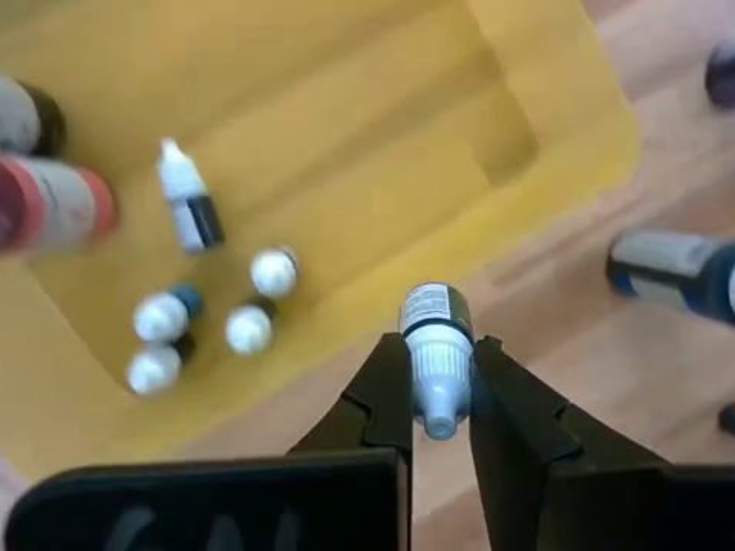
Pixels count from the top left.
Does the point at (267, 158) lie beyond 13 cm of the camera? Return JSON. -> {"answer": true}
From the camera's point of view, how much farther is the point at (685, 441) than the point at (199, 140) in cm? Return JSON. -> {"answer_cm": 4.5}
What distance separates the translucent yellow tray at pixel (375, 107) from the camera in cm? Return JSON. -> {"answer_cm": 23.6}
